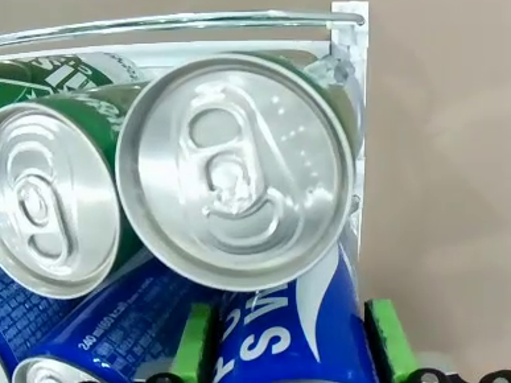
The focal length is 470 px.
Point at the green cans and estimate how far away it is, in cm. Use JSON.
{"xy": [234, 173], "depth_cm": 9.9}
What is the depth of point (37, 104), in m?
0.10
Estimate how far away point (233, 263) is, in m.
0.10
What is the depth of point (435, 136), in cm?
23.1
